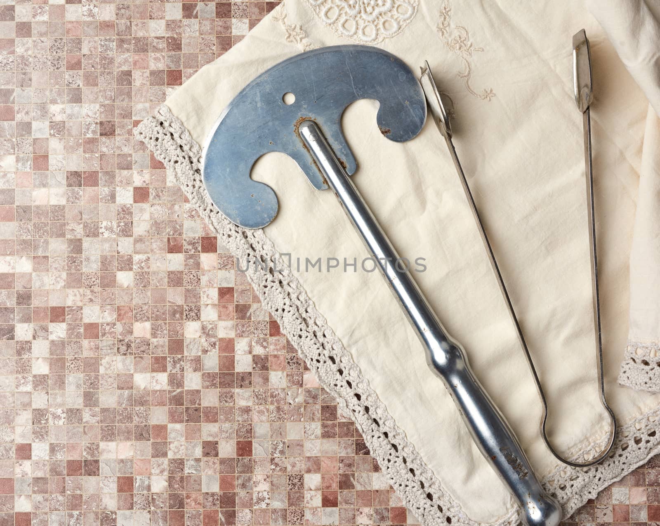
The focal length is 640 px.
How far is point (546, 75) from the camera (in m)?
0.366
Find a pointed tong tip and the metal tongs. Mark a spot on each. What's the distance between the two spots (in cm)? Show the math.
Pointed tong tip: pixel (582, 70), depth: about 35.8 cm
Metal tongs: pixel (585, 108), depth: about 35.7 cm
Difference across the image: about 2.1 cm
Depth difference = 35.8 - 35.7 = 0.1 cm
Total distance = sqrt(difference across the image^2 + depth difference^2) = sqrt(2.1^2 + 0.1^2) = 2.1 cm
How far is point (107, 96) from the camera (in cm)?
38.5
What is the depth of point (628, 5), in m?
0.332
